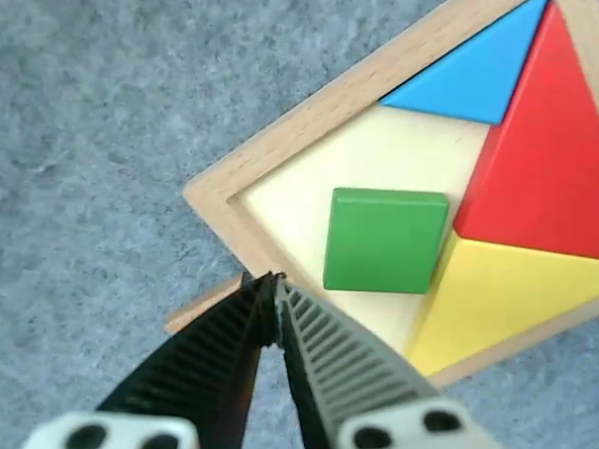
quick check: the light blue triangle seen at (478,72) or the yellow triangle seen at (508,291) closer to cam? light blue triangle
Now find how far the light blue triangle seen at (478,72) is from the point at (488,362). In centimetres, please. 10.7
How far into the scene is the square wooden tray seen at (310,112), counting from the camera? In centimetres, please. 12.3
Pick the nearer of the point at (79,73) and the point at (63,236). point at (79,73)
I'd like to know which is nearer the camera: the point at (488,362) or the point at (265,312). point at (265,312)
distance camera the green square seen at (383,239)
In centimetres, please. 14.2
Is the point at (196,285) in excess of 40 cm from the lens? no
